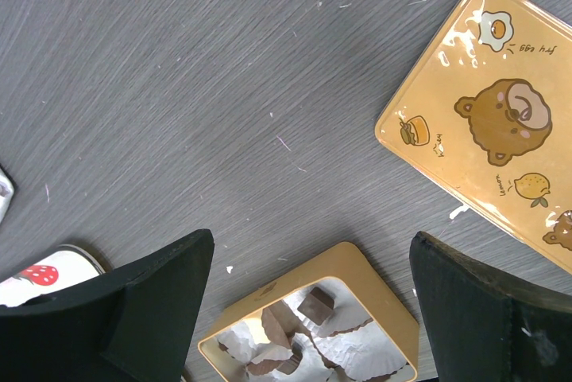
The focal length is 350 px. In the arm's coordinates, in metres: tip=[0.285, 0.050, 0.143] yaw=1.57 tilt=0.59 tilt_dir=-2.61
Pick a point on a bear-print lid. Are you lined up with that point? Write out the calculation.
Bear-print lid: at (519, 114)
Where the gripper would land: (365, 159)
Offset right in the picture ≈ 0.097 m
Offset up in the picture ≈ 0.040 m
Picture right, in the arm's axes = (cos(yaw), sin(yaw)) = (cos(1.57), sin(1.57)) = (0.001, 1.000)
Picture up, in the arm's axes = (-sin(yaw), cos(yaw)) = (-1.000, 0.001)
Move = offset right × picture right + offset up × picture up = 0.097 × (0.001, 1.000) + 0.040 × (-1.000, 0.001) = (-0.040, 0.097) m
New position = tip + move = (0.285, 0.050) + (-0.040, 0.097) = (0.245, 0.147) m
Length of the move = √((-0.040)² + 0.097²) = 0.105 m
Lined up (within 0.02 m)? 0.105 ≥ 0.02, so no
